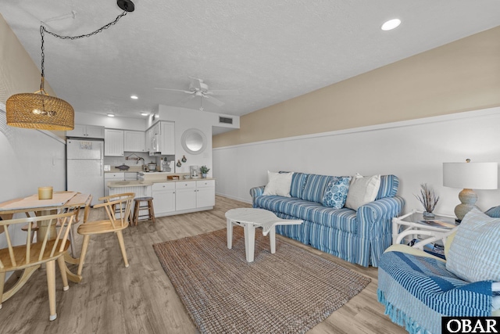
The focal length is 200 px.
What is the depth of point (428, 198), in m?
2.443
